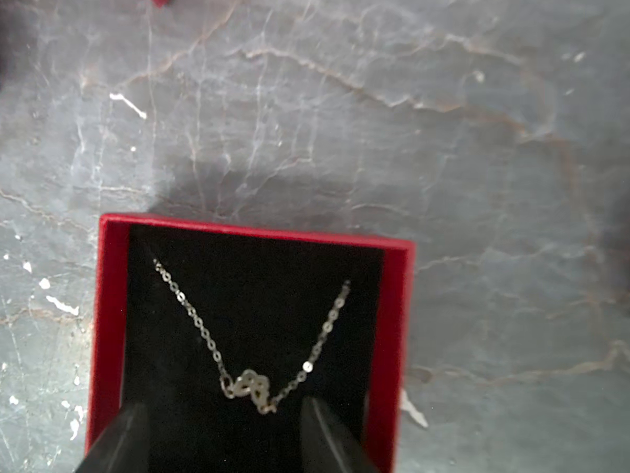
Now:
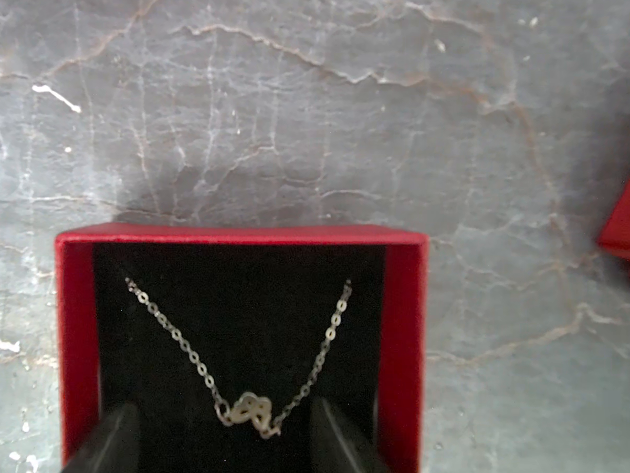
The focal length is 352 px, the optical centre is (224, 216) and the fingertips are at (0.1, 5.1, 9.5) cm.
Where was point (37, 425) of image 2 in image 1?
[86, 381]
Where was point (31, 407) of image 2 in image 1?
[83, 364]
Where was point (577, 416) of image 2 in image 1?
[606, 456]
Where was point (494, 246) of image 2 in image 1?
[523, 272]
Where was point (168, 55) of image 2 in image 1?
[223, 74]
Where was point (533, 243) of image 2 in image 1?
[566, 273]
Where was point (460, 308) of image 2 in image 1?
[482, 329]
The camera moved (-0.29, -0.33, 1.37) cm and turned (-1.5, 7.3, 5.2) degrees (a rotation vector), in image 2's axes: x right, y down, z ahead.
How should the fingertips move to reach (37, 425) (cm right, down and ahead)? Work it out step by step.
Same point in image 1: (86, 381)
Lens distortion: small
Corrected for the turn = (86, 381) rotated by (1.5, -7.3, -5.2) degrees = (50, 393)
Disparity in y = 393 - 425 = -32 px
Pixels from centre = 393 - 216 = 177 px
Depth = (focal length * move down - pixels from centre * move ahead) / disparity = (352 * (-0.33) - 177 * 1.37) / (-32) = (-116.16 - 242.49) / (-32) = -358.65 / (-32) = 11.2 cm
Right of the camera: about -5.9 cm
Down from the camera: about 6.2 cm
From the fingertips = (right, down, depth) - fingertips = (-5.9, 6.2, 11.2) - (0.1, 5.1, 9.5) = (-6.0, 1.1, 1.7) cm
Would the fingertips close on that exact spot? no
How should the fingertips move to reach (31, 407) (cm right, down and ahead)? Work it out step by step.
Same point in image 1: (83, 364)
Lens distortion: small
Corrected for the turn = (83, 364) rotated by (1.5, -7.3, -5.2) degrees = (45, 376)
Disparity in y = 376 - 407 = -31 px
Pixels from centre = 376 - 216 = 160 px
Depth = (focal length * move down - pixels from centre * move ahead) / disparity = (352 * (-0.33) - 160 * 1.37) / (-31) = (-116.16 - 219.2) / (-31) = -335.36 / (-31) = 10.8 cm
Right of the camera: about -5.9 cm
Down from the camera: about 5.5 cm
From the fingertips = (right, down, depth) - fingertips = (-5.9, 5.5, 10.8) - (0.1, 5.1, 9.5) = (-6.0, 0.4, 1.3) cm
Would the fingertips close on that exact spot? no
